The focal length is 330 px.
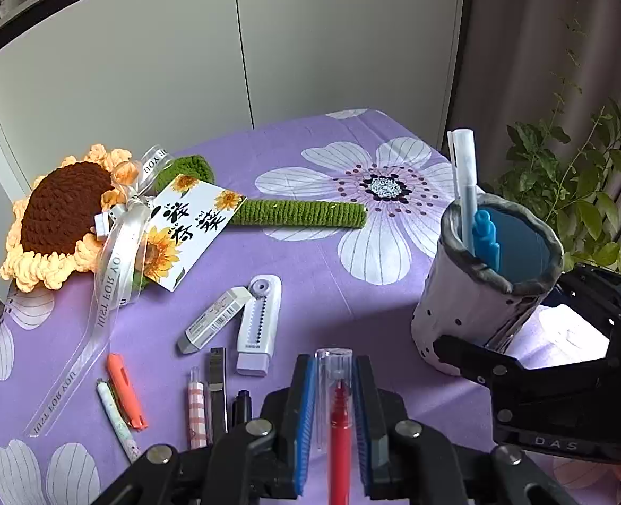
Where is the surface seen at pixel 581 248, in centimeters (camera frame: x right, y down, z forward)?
(57.9, -2.5, 52.4)

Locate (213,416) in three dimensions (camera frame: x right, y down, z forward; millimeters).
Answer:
(-64, 101, 182)

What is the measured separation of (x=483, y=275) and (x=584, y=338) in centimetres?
17.6

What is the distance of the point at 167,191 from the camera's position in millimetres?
302

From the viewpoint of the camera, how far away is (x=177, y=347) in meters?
0.224

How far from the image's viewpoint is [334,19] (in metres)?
0.553

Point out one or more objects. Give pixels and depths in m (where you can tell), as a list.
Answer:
- plant (570, 190)
- correction tape (259, 325): 0.219 m
- grey pen holder (488, 285): 0.128 m
- clear cap (324, 414)
- orange marker (126, 381): 0.195 m
- crochet sunflower (66, 215): 0.259 m

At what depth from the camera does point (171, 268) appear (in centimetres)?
25.0

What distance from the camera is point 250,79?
1.945 ft

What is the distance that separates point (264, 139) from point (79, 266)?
290 mm

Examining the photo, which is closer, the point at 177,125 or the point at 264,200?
the point at 264,200

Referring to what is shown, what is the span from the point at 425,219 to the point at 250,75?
493 millimetres

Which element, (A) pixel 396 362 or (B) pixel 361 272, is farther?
(B) pixel 361 272

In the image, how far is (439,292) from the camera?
164 mm

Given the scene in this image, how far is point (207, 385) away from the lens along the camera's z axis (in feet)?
0.643

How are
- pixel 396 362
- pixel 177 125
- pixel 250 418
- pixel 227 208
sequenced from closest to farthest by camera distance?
1. pixel 250 418
2. pixel 396 362
3. pixel 227 208
4. pixel 177 125

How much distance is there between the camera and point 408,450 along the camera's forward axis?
0.067 m

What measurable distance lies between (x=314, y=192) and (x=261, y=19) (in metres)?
0.438
